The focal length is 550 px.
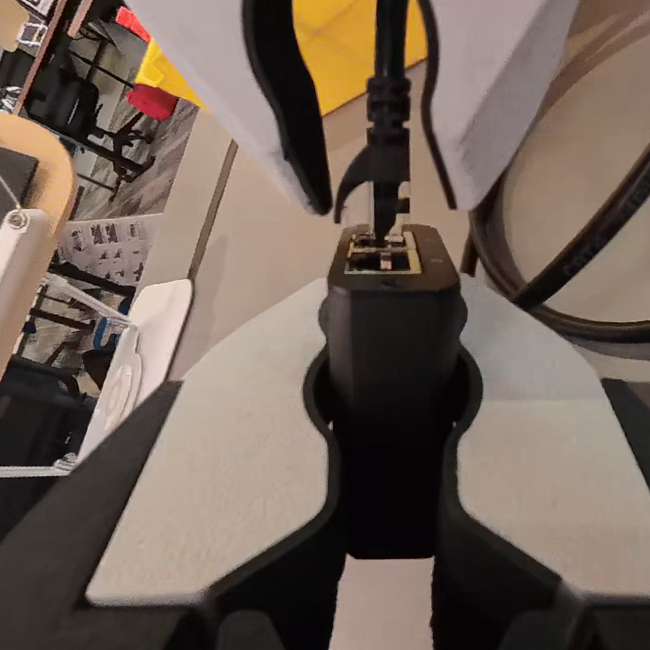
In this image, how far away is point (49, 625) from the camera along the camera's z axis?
0.064 meters

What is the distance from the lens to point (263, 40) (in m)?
0.087

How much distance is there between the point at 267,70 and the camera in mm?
88

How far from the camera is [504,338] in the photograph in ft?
0.329

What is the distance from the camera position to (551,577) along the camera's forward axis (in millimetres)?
61

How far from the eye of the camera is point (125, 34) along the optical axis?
491.0 centimetres

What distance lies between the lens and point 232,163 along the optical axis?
526 mm

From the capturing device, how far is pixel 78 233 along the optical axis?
2.313 metres

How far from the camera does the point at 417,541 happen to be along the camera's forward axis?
0.098m
